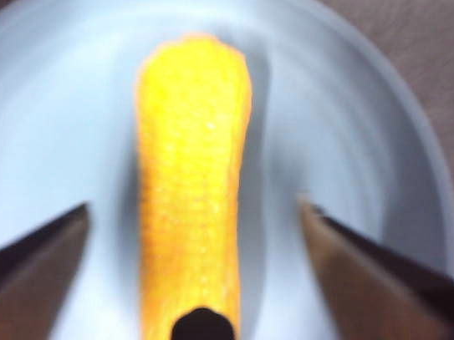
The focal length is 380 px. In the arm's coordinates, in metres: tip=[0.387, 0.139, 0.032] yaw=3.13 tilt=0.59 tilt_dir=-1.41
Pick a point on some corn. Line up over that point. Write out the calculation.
Corn: pixel (191, 215)
Where the gripper would land: (196, 211)
Offset right in the picture ≈ 0.000 m
Offset up in the picture ≈ -0.002 m
Picture right, in the arm's axes = (cos(yaw), sin(yaw)) = (cos(3.13), sin(3.13)) = (-1.000, 0.012)
Picture up, in the arm's axes = (-sin(yaw), cos(yaw)) = (-0.012, -1.000)
Move = offset right * picture right + offset up * picture up = 0.000 * (-1.000, 0.012) + (-0.002) * (-0.012, -1.000) = (0.000, 0.002) m
Target = tip + move = (0.387, 0.139) + (0.000, 0.002) = (0.387, 0.141) m
Distance to move = sqrt(0.000^2 + 0.002^2) = 0.002 m
Already lined up (within 0.02 m)? 0.002 < 0.02, so yes
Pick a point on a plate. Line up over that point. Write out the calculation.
Plate: pixel (23, 131)
Where the gripper would land: (196, 211)
Offset right in the picture ≈ -0.075 m
Offset up in the picture ≈ 0.032 m
Picture right, in the arm's axes = (cos(yaw), sin(yaw)) = (cos(3.13), sin(3.13)) = (-1.000, 0.012)
Picture up, in the arm's axes = (-sin(yaw), cos(yaw)) = (-0.012, -1.000)
Move = offset right * picture right + offset up * picture up = -0.075 * (-1.000, 0.012) + 0.032 * (-0.012, -1.000) = (0.075, -0.033) m
Target = tip + move = (0.387, 0.139) + (0.075, -0.033) = (0.462, 0.106) m
Distance to move = sqrt(0.075^2 + (-0.033)^2) = 0.082 m
Already lined up (within 0.02 m)? 0.082 >= 0.02, so no
